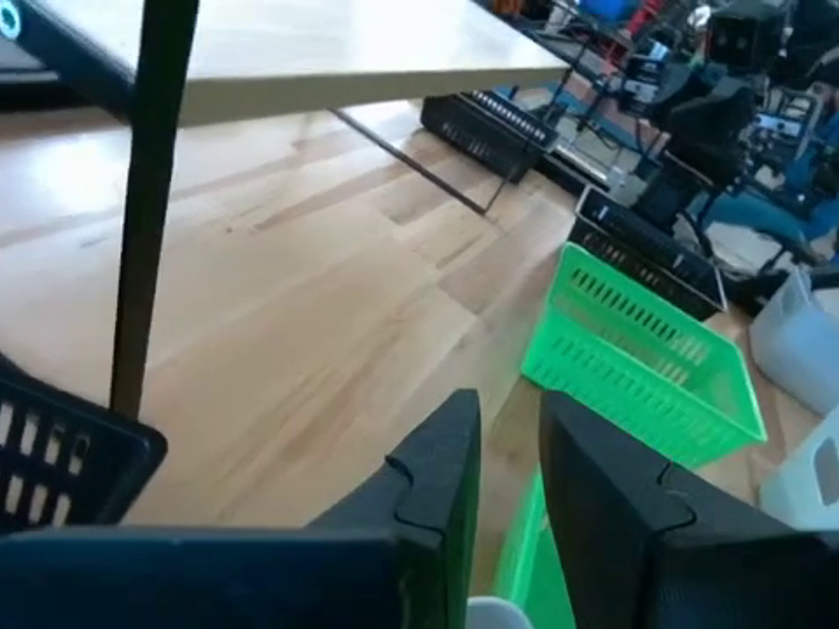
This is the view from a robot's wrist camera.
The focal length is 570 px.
- The shelf plank at (x=291, y=55): how far in front of the fingers, along the direction the hand points? (Unit: millimetres) Just the number.
= 81
- How much does the wrist need to advance for the fingertips to be even with the black basket at (x=27, y=460)? (Unit: millimetres) Just the number.
= 39
- does the gripper need to shift right to line up with the small green basket at (x=612, y=355)
Answer yes or no.
= yes
- how far do I still have to push forward to be even with the small green basket at (x=612, y=355)
(Unit: millimetres) Just the number.
= 206
- Could you work out how far sideways the hand has to go to line up with the black basket at (x=27, y=460)? (Unit: millimetres) Just the number. Use signs: + is right.
= -135
- Estimate the sideways and vertical offset of the shelf plank at (x=291, y=55) from the gripper's line of sight. (Unit: millimetres) Just the number. Count right and up as positive.
= -61, 72
- Which way, up or down in the wrist camera picture, should the jaws move so they point straight at the black basket at (x=27, y=460)?
= down
